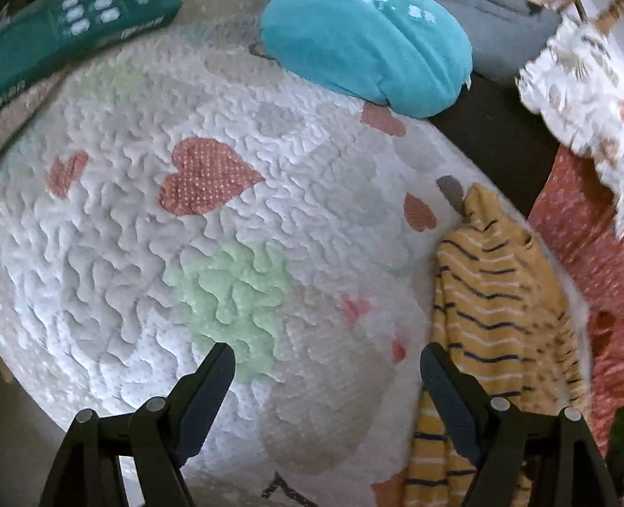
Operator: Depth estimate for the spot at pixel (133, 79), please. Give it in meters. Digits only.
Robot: 0.216
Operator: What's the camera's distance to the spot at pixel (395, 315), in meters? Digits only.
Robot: 0.233
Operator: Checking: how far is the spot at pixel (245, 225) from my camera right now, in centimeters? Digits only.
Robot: 20.8
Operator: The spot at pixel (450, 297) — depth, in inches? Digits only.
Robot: 10.5
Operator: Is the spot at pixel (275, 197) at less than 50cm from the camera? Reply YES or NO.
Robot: YES
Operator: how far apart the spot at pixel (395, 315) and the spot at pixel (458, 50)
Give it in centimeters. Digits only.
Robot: 45.3
